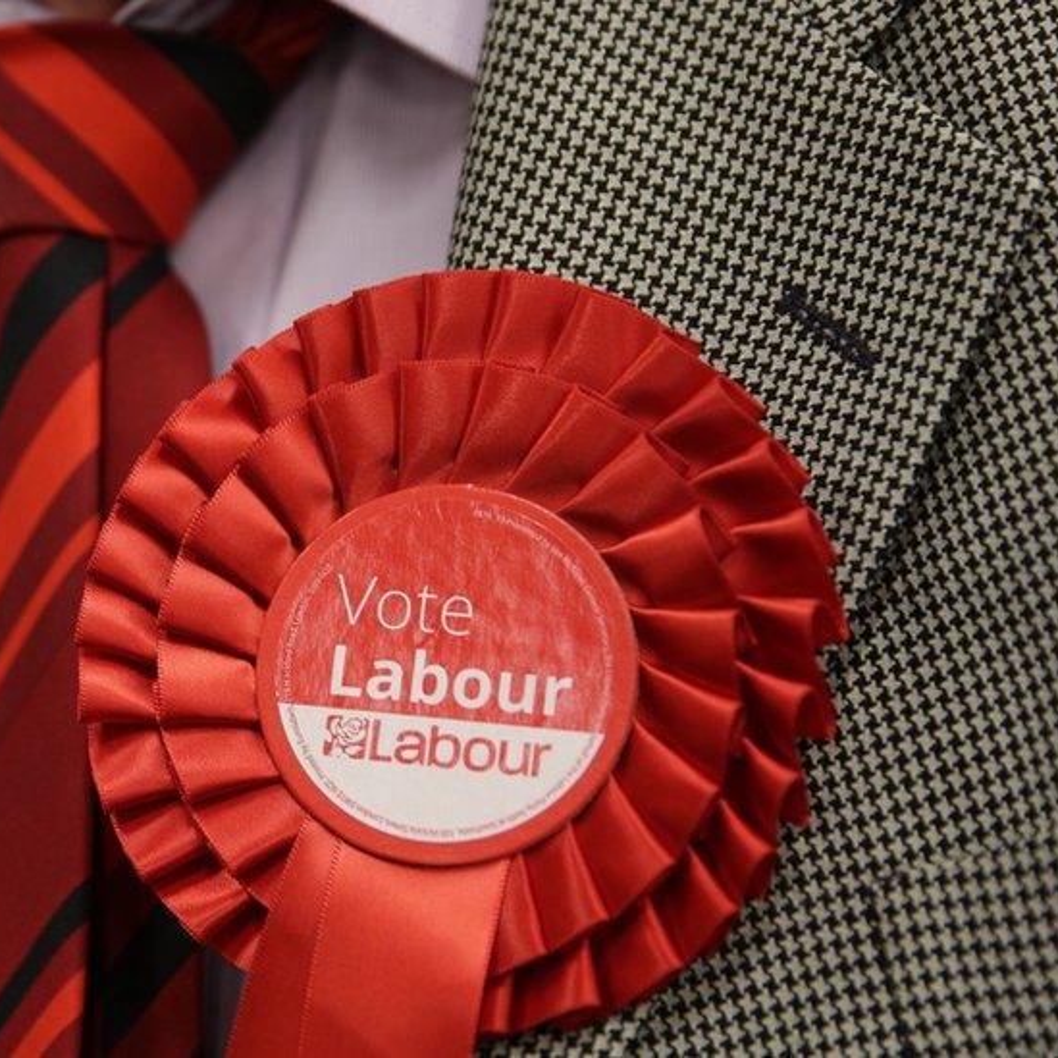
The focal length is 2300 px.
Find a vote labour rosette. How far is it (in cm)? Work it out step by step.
Location: (455, 660)
Endpoints: (259, 1053), (634, 313)
Apparent size = sqrt((634 - 259)^2 + (1053 - 313)^2) = 830 px
Real size ≈ 12.0 cm
Depth = focal length * real size / apparent size = 2300 * 12.0 / 830 = 33.3 cm
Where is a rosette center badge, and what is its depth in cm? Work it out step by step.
Location: (448, 675)
Endpoints: (332, 825), (563, 525)
Apparent size = sqrt((563 - 332)^2 + (825 - 525)^2) = 379 px
Real size ≈ 5.5 cm
Depth = focal length * real size / apparent size = 2300 * 5.5 / 379 = 33.4 cm
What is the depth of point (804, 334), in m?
0.343
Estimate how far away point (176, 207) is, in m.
0.418
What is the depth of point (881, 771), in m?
0.332
